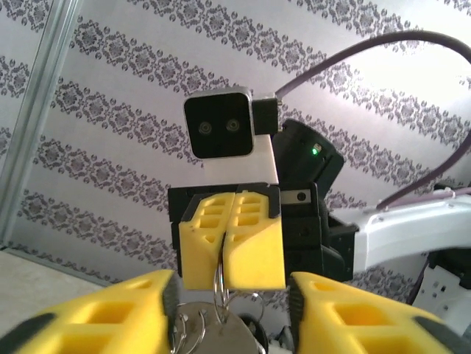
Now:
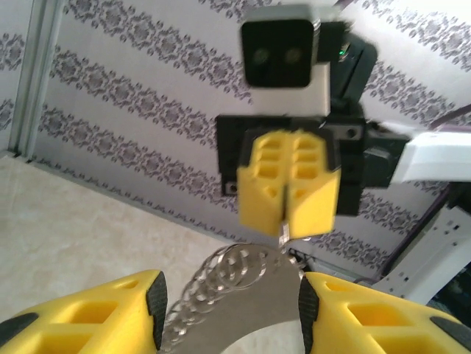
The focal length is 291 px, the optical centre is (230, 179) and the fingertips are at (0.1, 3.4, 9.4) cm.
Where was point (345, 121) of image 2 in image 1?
[294, 187]
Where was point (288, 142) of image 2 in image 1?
[233, 200]
